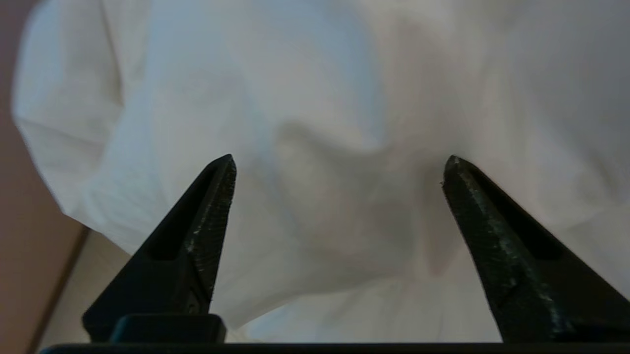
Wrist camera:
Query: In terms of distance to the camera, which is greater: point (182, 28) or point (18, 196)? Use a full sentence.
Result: Depth comparison of point (182, 28) and point (18, 196): the farther is point (18, 196).
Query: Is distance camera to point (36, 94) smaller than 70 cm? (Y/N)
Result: Y.
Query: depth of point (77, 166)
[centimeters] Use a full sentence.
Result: The distance from the camera to point (77, 166) is 28.4 cm.
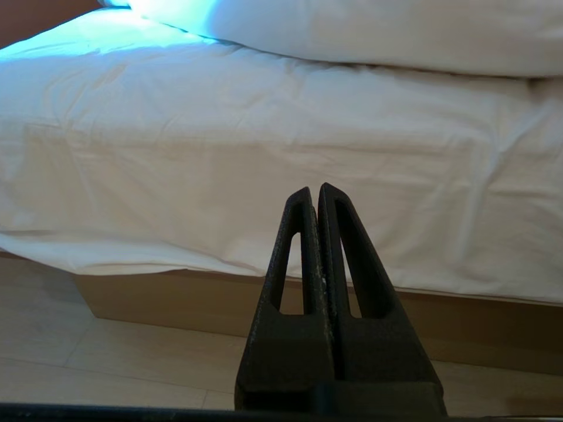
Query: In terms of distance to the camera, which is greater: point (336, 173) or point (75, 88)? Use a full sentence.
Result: Depth comparison of point (336, 173) and point (75, 88): the farther is point (75, 88).
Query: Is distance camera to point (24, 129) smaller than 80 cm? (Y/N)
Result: Y.
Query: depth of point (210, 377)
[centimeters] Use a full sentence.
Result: The distance from the camera to point (210, 377) is 80.2 cm.
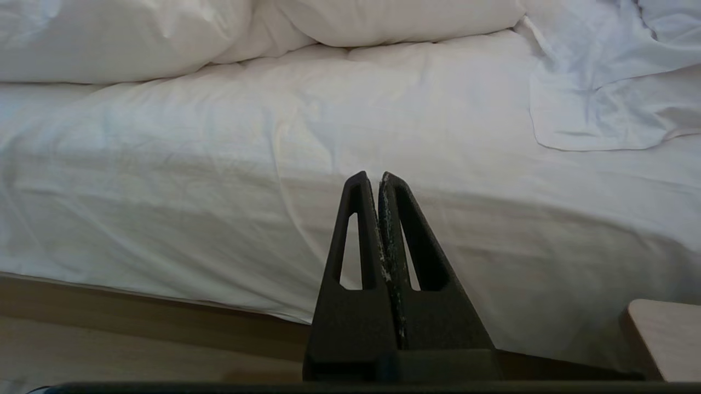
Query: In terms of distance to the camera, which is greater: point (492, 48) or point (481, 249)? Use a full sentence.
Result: Depth comparison of point (492, 48) and point (481, 249): the farther is point (492, 48).
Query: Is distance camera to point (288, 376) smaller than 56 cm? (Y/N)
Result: N.
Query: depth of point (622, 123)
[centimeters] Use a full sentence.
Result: The distance from the camera to point (622, 123) is 38.0 cm.
